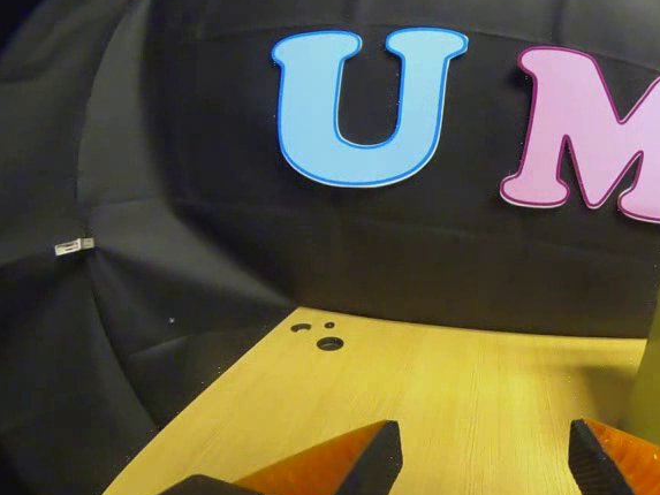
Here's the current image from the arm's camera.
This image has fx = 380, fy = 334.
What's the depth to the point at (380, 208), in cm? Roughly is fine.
62 centimeters
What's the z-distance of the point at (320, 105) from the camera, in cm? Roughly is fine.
58 centimeters
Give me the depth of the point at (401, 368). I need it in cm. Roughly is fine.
61 centimeters
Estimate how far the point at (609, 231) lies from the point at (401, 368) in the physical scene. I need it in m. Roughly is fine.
0.46 meters
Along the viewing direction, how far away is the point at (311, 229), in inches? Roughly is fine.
27 inches
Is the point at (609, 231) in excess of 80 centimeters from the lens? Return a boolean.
False
